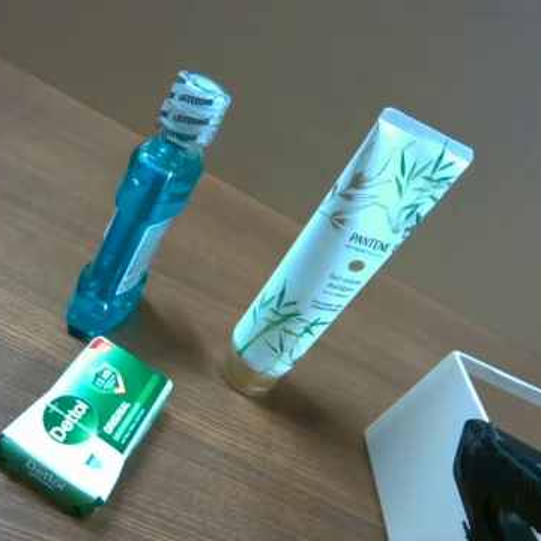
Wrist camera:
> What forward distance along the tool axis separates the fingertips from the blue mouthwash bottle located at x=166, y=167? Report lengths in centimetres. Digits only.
18.6
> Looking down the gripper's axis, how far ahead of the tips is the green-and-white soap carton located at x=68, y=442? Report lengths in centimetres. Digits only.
10.1
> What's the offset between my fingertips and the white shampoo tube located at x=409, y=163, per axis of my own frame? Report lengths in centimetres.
right: 10.1, then up: 0.9, then forward: 19.3
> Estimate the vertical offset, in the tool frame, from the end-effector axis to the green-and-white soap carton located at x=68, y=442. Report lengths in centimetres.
down: 10.3
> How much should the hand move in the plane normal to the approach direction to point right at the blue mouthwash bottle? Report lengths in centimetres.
left: 3.0, then up: 0.8
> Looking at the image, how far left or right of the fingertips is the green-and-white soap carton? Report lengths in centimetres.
left: 7.3
